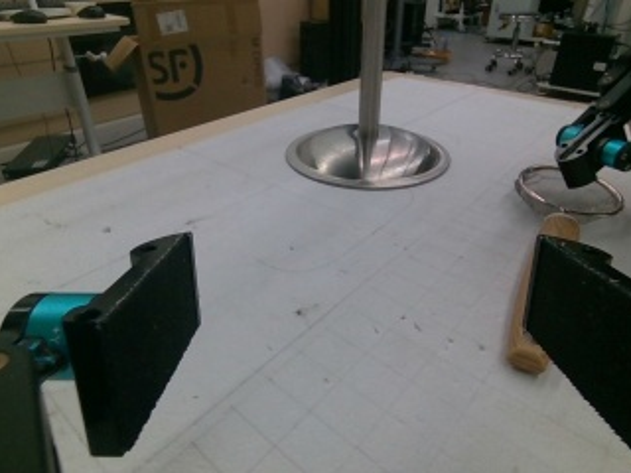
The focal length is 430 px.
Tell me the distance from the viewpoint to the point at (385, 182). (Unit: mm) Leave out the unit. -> 346
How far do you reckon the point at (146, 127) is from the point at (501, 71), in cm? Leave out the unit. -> 236.7
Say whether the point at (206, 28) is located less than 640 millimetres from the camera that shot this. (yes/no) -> no
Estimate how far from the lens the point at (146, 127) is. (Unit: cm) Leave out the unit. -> 171.4
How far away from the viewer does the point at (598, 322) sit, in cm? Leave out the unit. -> 7.8
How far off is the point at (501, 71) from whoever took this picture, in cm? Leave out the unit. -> 288.4
